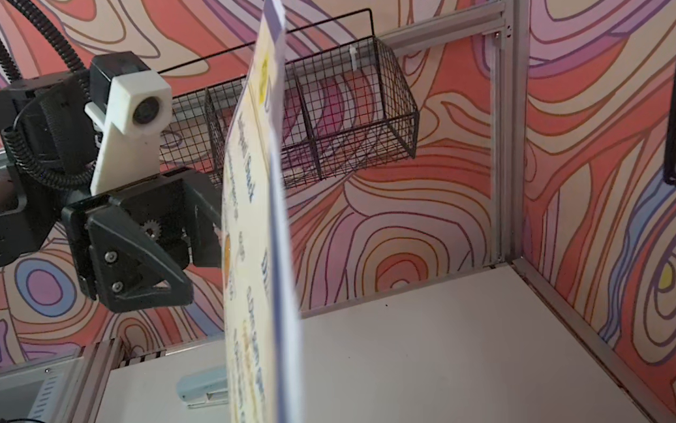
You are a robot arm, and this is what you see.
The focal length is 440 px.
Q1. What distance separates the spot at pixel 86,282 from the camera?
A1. 27.5 centimetres

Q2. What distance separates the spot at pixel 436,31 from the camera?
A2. 63.5 centimetres

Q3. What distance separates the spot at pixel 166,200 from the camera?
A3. 29.0 centimetres

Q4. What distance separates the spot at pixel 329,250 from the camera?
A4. 78.9 centimetres

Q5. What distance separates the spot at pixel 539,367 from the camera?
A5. 62.2 centimetres

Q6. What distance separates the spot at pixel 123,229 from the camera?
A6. 25.0 centimetres

